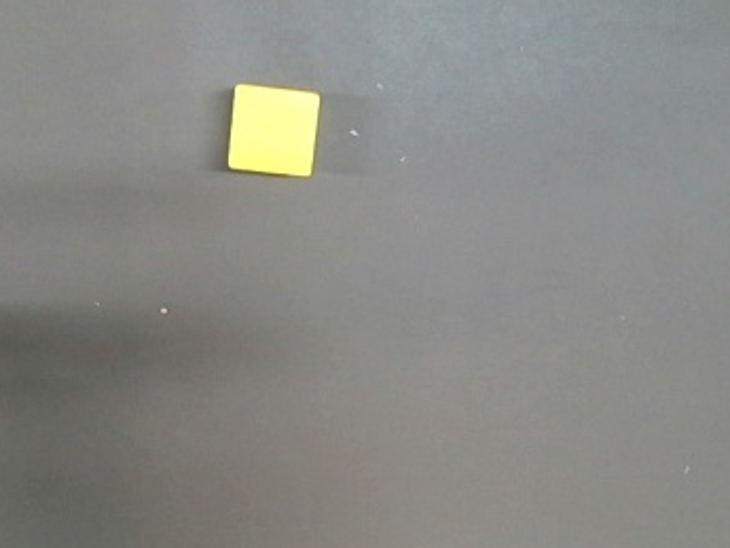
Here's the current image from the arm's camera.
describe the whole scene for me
A yellow square block with slightly rounded corners sits on a plain grey surface, in the upper left part of the view. A few tiny pale specks are scattered around, and there's a soft dark shadow along the left edge. The rest of the surface is empty.

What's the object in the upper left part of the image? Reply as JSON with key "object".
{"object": "yellow block"}

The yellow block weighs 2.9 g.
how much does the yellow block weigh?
The yellow block weighs 2.9 g.

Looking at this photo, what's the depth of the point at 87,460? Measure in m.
0.561

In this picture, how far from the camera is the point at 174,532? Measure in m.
0.578

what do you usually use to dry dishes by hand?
A dish towel

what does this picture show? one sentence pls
It shows a single yellow block lying on a mostly bare grey surface with a few small specks on it.

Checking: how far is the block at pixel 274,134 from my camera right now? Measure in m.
0.479

